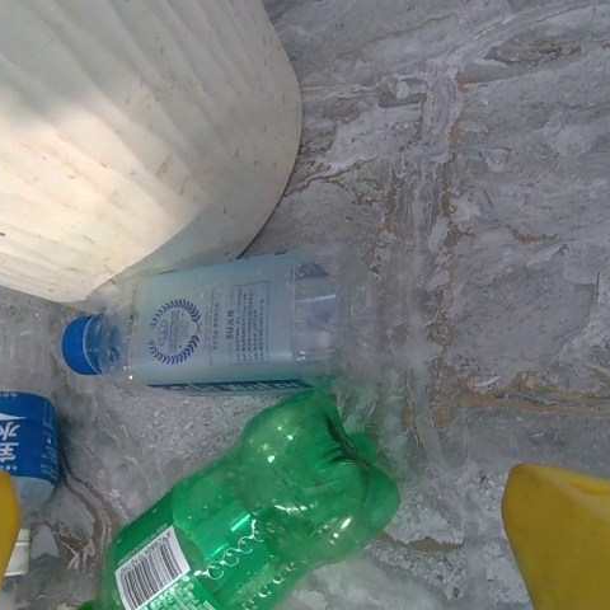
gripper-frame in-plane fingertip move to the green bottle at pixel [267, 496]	right 3 mm / down 62 mm
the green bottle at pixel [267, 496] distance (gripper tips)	86 mm
